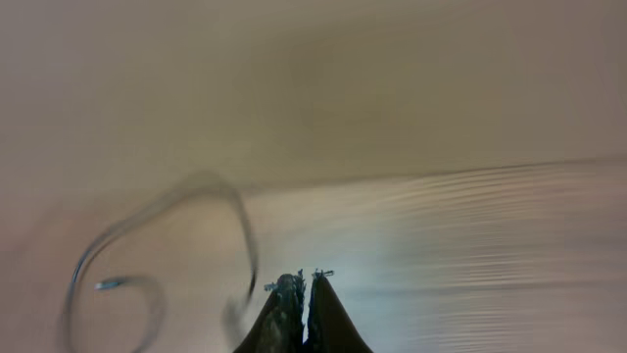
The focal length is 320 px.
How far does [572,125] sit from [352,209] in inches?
12.13

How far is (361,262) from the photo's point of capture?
0.439m

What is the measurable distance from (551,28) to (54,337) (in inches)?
26.73

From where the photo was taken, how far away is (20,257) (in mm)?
489

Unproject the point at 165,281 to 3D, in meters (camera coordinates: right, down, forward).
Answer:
(-0.208, 0.153, 0.451)

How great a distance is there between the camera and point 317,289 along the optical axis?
8.4 centimetres

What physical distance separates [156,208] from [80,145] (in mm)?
161

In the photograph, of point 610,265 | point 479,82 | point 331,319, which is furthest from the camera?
point 610,265

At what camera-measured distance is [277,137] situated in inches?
15.37

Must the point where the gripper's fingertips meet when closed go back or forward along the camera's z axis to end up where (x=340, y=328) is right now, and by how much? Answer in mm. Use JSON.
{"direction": "back", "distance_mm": 33}

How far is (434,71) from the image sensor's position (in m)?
0.312

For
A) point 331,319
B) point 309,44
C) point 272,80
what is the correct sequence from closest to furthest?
point 331,319 < point 309,44 < point 272,80

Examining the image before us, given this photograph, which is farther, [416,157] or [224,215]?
[224,215]

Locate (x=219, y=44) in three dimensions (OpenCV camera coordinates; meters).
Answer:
(-0.077, -0.111, 0.269)

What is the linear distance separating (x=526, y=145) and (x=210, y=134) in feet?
1.412

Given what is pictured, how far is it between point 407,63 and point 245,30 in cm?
15.1

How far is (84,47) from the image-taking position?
26.1cm

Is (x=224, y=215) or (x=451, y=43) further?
(x=224, y=215)

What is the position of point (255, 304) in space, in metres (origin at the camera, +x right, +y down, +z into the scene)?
(-0.075, 0.174, 0.425)

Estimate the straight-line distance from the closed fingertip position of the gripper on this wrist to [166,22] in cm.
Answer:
24.5

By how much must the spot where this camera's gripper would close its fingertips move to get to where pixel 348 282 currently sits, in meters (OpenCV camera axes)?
(0.051, 0.110, 0.333)

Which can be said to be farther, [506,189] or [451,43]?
[506,189]

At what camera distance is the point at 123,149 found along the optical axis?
0.389 m

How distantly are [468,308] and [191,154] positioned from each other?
40.3 cm

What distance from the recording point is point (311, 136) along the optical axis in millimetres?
393

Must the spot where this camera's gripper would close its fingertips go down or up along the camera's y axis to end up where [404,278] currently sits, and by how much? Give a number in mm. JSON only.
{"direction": "down", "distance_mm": 104}

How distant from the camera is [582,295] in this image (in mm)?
393
